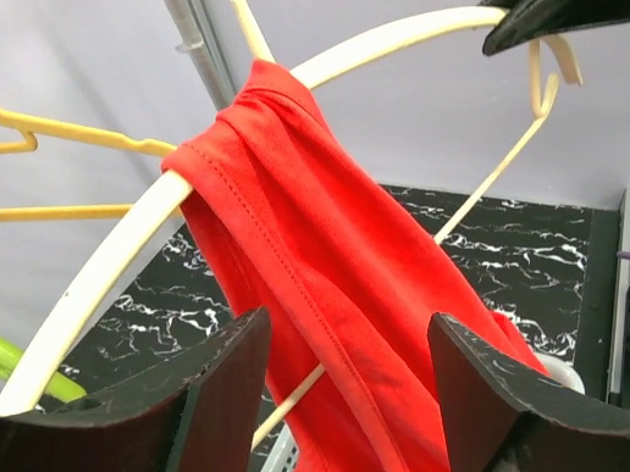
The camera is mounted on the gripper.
In this picture, how far from the camera is the red cloth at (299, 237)?
16 cm.
pointing line of jaws within 0.9 cm of the red cloth
(Y/N)
N.
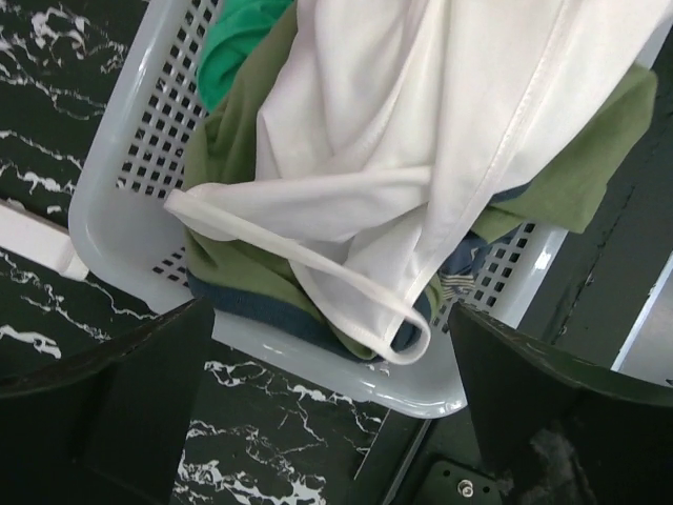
In this picture, how far from the camera is the basket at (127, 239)?
25 cm.
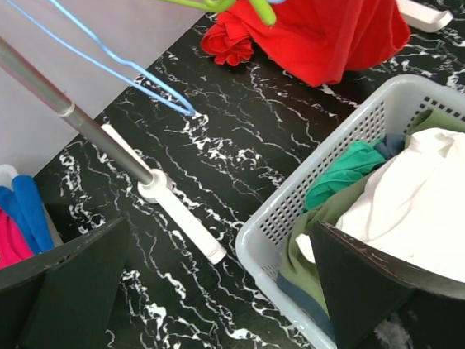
In this picture, how far from the camera is the red cloth at (351, 36)?
42 cm.
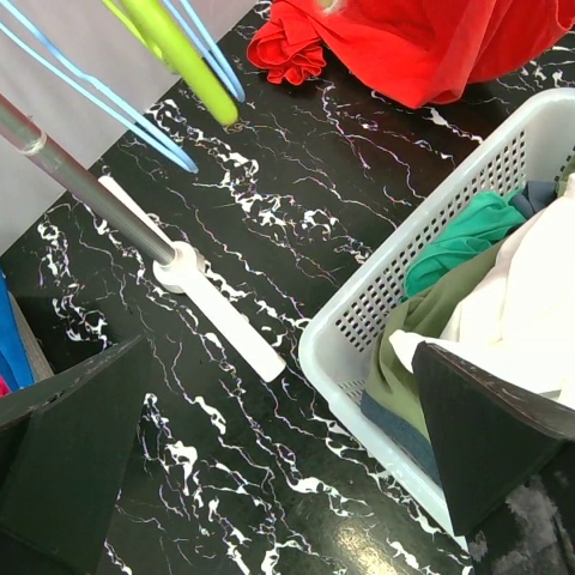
In this picture, how far from the camera is the basket at (533, 144)?
44 cm.
